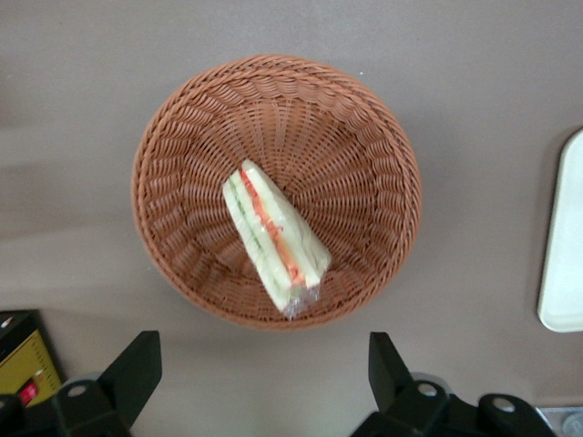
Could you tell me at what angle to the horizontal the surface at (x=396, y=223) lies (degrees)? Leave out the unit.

65

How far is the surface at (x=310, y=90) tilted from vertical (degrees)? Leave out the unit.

22

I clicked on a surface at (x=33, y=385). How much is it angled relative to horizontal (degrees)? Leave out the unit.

87

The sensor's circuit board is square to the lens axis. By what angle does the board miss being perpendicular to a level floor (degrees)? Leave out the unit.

68

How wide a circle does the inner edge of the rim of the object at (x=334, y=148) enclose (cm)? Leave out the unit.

27.3

